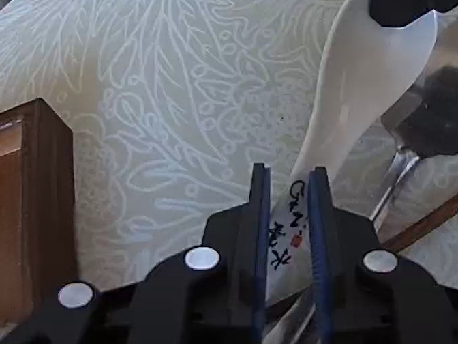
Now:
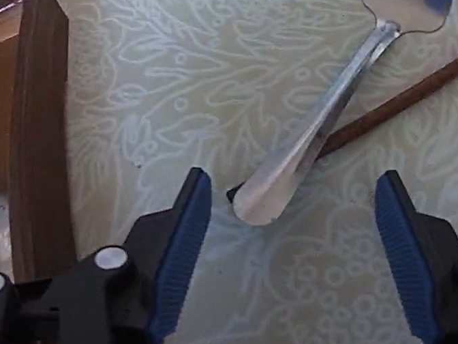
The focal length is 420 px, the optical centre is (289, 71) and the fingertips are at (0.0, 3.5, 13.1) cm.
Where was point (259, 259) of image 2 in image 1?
out of view
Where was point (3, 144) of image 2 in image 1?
[15, 272]
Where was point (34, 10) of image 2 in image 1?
[34, 130]
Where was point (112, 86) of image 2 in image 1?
[122, 216]
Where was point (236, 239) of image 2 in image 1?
out of view
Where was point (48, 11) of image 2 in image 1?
[49, 129]
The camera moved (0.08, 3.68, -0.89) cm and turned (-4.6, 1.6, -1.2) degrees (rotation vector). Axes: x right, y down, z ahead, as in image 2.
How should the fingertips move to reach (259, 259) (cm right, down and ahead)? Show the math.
Same point in image 1: out of view, so can't triangulate
Depth: about 11.8 cm
Right of the camera: about -0.9 cm
Down from the camera: about 5.7 cm
Offset = (right, down, depth) - fingertips = (-0.9, 5.7, 11.8) - (0.0, 3.5, 13.1) = (-0.9, 2.2, -1.3) cm
Would closing now pinch that exact spot? maybe
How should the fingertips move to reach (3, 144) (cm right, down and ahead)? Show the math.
Same point in image 1: (15, 272)
Lens distortion: too large to triangulate
Depth: about 13.5 cm
Right of the camera: about -11.2 cm
Down from the camera: about 2.8 cm
Offset = (right, down, depth) - fingertips = (-11.2, 2.8, 13.5) - (0.0, 3.5, 13.1) = (-11.2, -0.7, 0.4) cm
Would closing now pinch that exact spot? no
